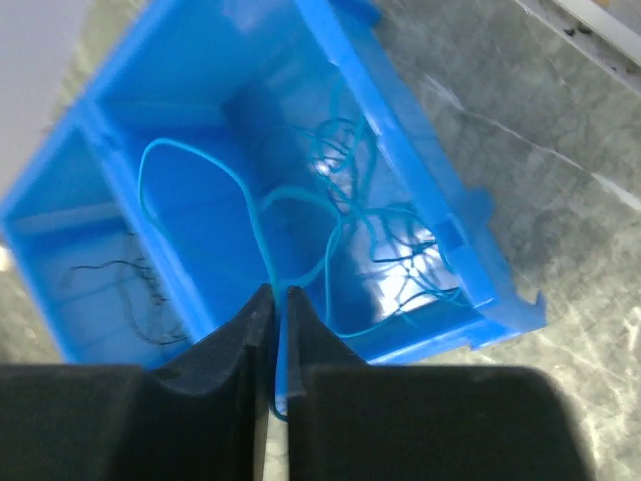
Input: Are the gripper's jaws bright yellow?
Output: No, the gripper's jaws are black.
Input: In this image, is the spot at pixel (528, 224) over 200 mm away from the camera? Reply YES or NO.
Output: YES
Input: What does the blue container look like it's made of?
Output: plastic
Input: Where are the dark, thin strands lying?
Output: in the left blue compartment
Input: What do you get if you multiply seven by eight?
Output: Seven times eight is fifty-six.
